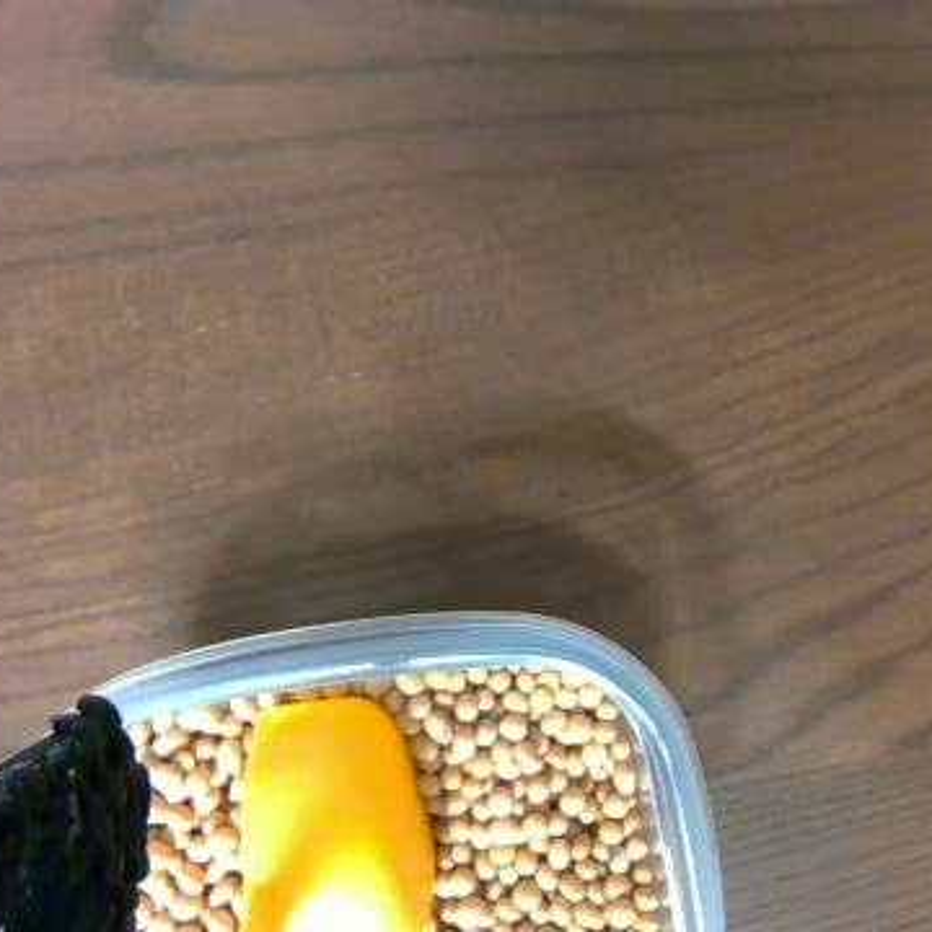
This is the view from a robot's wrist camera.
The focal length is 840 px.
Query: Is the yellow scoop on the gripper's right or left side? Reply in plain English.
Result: Looks like left.
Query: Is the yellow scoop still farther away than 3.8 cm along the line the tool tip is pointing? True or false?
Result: true
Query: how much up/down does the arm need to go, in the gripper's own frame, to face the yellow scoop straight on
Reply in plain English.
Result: Looks like 7.5 cm down.
